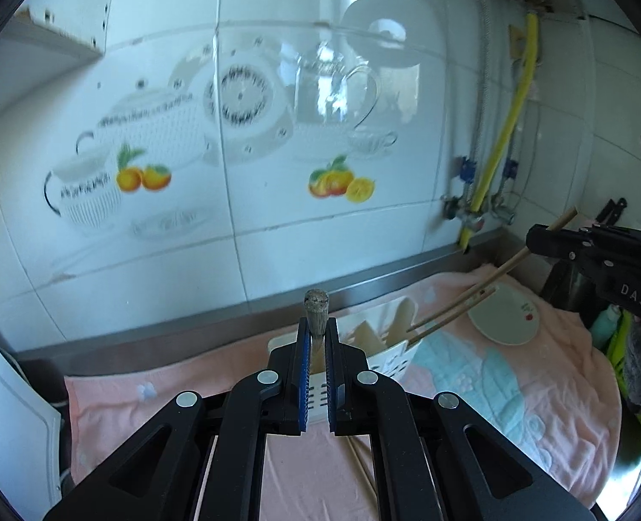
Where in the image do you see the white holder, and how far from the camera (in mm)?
(395, 359), 300 mm

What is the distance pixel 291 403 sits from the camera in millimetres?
67

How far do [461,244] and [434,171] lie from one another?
0.674 feet

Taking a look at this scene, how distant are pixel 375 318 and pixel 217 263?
217 mm

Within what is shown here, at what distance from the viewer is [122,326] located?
0.296 m

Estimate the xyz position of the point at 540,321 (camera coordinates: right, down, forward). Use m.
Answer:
(0.481, 0.134, 0.413)

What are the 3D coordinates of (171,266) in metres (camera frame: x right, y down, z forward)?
(-0.185, 0.007, 0.291)

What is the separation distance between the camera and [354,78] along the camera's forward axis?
0.853ft

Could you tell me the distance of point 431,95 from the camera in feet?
1.017

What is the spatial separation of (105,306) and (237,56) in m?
0.355

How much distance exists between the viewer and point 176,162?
233 mm

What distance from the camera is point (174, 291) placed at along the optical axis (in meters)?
0.310

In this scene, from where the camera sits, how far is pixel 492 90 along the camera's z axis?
13.52 inches

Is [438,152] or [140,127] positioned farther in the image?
[438,152]

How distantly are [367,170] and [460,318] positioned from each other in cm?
36.2

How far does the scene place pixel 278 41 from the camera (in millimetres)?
205

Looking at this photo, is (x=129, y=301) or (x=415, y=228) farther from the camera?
(x=415, y=228)

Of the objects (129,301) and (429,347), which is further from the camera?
(429,347)
